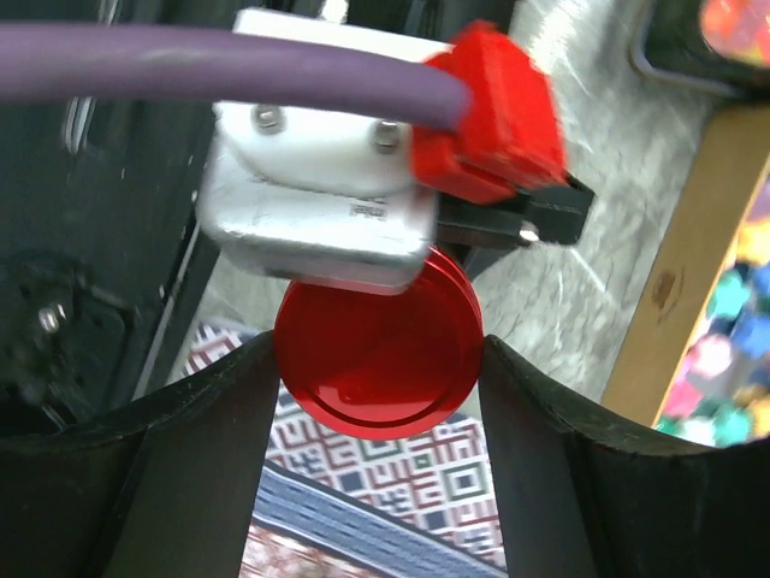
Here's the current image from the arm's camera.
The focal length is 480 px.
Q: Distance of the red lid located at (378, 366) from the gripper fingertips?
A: About 14 millimetres.
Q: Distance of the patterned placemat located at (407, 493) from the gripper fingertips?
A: About 190 millimetres.
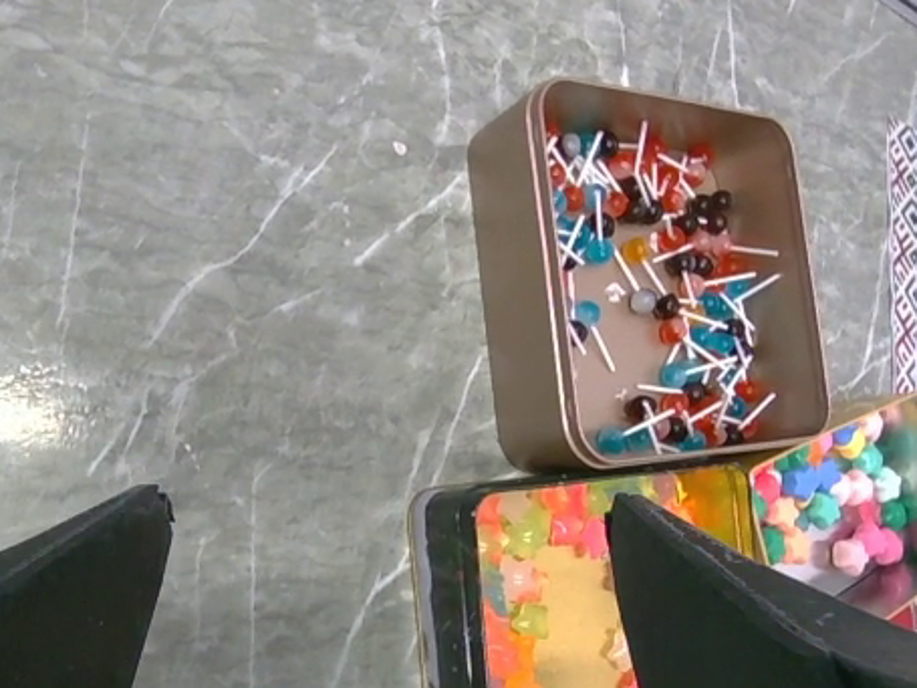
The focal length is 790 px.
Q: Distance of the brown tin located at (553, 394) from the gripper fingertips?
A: About 220 millimetres.
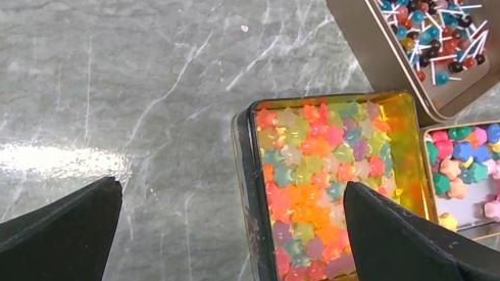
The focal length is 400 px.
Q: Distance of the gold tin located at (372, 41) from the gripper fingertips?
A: About 309 millimetres.
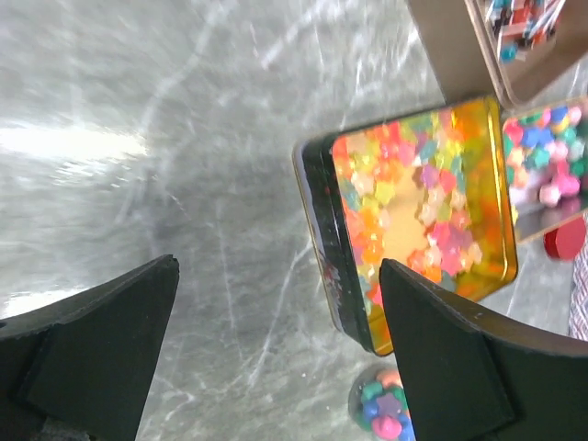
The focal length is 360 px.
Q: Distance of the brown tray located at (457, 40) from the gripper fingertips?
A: About 264 millimetres.
